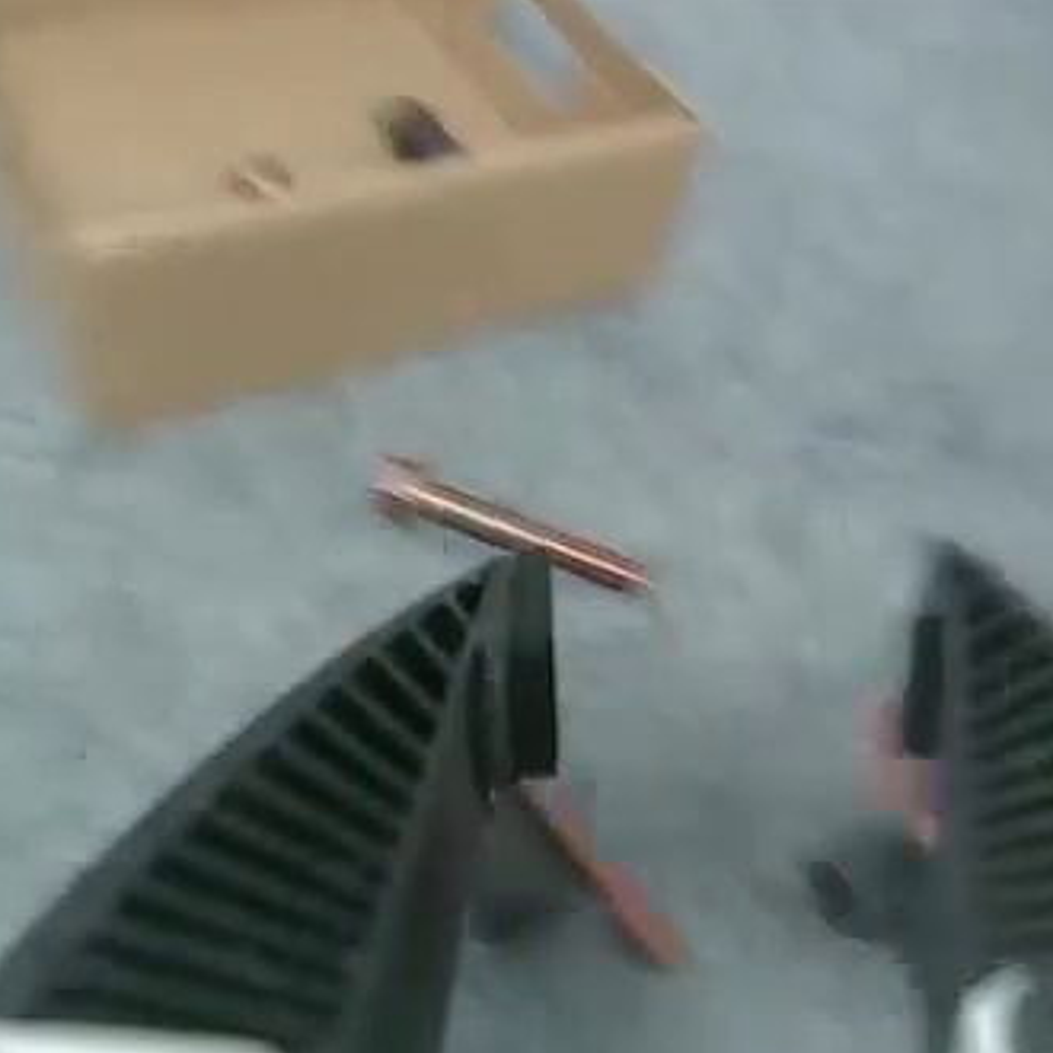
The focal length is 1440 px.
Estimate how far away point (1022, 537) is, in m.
0.442
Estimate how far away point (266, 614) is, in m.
0.358
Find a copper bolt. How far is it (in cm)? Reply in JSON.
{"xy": [410, 492], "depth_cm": 38.0}
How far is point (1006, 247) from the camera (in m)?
0.550
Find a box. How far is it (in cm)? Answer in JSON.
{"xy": [177, 30], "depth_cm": 51.4}
